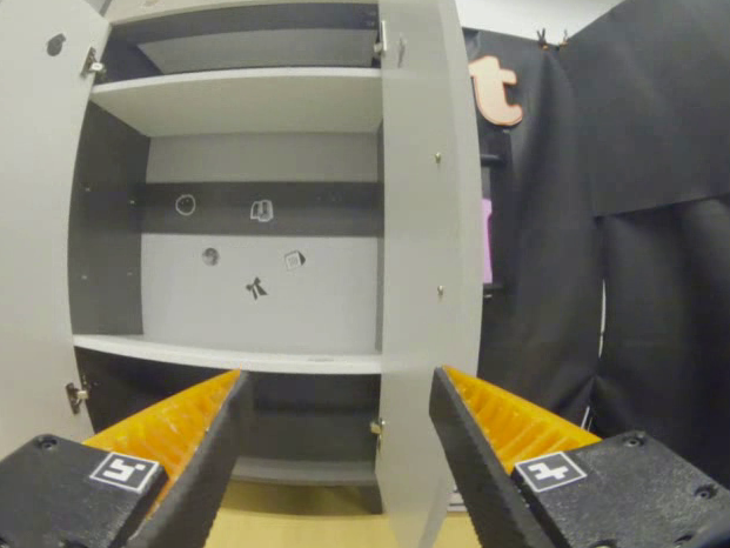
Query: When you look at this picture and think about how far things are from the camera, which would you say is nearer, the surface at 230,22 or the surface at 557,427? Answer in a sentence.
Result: Of the surface at 230,22 and the surface at 557,427, the camera is closer to the surface at 557,427.
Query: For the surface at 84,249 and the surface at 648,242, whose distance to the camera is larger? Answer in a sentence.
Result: From the camera's viewpoint, the farther of the surface at 84,249 and the surface at 648,242 is the surface at 648,242.
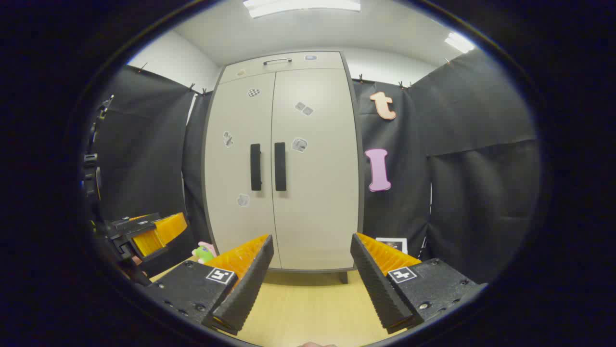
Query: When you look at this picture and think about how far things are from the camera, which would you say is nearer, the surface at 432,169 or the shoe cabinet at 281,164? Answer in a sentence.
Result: Of the surface at 432,169 and the shoe cabinet at 281,164, the camera is closer to the shoe cabinet at 281,164.
